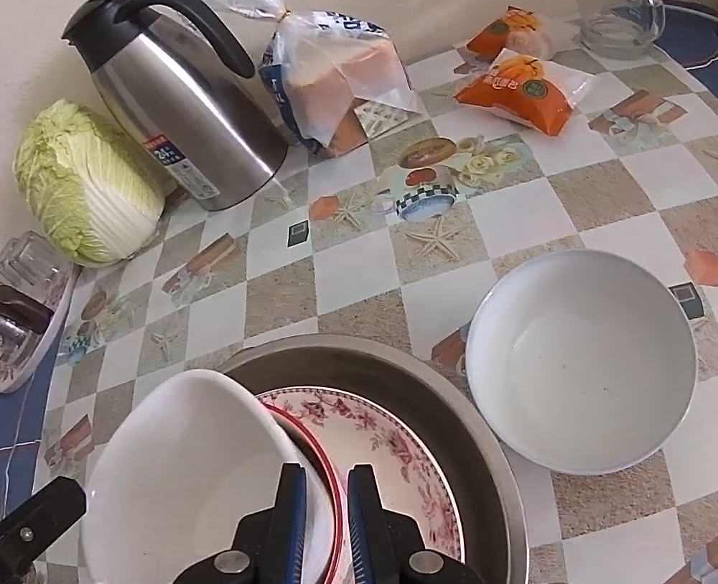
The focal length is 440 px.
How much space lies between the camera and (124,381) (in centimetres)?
38.8

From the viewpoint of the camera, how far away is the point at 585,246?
272 mm

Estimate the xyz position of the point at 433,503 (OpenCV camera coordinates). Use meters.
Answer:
(0.035, 0.093, 0.180)

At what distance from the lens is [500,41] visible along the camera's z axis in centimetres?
39.3

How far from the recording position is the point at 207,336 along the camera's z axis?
1.213 feet

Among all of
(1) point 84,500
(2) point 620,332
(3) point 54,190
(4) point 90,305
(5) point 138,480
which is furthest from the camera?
(4) point 90,305

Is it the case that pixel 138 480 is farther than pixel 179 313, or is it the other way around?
pixel 179 313

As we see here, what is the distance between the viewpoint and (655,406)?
0.571 ft

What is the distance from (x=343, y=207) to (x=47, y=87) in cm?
44.5

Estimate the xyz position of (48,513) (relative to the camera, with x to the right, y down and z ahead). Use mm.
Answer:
(-118, 81, 121)

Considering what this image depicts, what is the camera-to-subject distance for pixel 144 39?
1.084 feet

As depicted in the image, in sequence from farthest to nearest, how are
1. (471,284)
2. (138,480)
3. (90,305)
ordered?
(90,305) > (471,284) > (138,480)

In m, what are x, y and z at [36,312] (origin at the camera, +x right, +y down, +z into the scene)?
(-0.440, 0.012, 0.490)

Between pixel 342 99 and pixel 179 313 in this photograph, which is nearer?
pixel 342 99

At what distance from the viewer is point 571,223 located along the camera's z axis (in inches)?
11.23

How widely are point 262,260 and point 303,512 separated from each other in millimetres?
316

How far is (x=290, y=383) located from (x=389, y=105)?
288 millimetres

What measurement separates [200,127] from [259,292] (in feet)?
0.597

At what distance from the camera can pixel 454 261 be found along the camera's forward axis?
308 millimetres

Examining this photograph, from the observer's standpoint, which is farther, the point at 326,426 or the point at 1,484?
the point at 1,484

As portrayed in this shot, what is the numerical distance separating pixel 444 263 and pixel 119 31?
35.6 cm

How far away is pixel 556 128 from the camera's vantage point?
0.318 metres

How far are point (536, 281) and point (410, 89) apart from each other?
0.862 feet
